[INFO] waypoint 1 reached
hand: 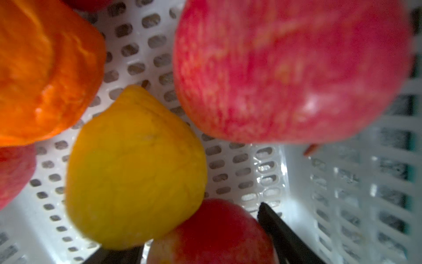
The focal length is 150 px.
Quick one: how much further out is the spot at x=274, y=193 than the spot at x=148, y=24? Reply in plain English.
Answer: The depth gap between the spot at x=148, y=24 and the farther spot at x=274, y=193 is 2.3 centimetres.
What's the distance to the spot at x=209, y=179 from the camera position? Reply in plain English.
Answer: Looking through the camera, the spot at x=209, y=179 is about 10.1 centimetres away.
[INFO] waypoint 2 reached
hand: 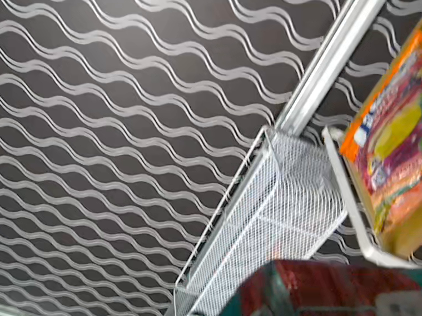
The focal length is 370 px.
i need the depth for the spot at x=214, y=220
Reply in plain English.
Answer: The depth at the spot at x=214, y=220 is 69.6 centimetres.
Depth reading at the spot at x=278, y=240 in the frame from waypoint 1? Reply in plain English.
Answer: Measured from the camera, the spot at x=278, y=240 in the frame from waypoint 1 is 7.6 centimetres away.
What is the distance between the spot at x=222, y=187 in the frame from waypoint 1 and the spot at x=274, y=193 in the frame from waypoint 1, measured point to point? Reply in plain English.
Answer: From the spot at x=222, y=187 in the frame from waypoint 1 to the spot at x=274, y=193 in the frame from waypoint 1 it is 3.7 centimetres.
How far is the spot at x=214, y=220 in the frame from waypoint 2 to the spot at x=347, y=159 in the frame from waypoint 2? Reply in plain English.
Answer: The direct distance between the spot at x=214, y=220 in the frame from waypoint 2 and the spot at x=347, y=159 in the frame from waypoint 2 works out to 33.1 centimetres.
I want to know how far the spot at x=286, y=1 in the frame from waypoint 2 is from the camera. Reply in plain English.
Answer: The spot at x=286, y=1 in the frame from waypoint 2 sits 46.4 centimetres from the camera.
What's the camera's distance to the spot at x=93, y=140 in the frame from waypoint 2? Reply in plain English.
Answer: Along the camera's viewing axis, the spot at x=93, y=140 in the frame from waypoint 2 is 62.8 centimetres out.
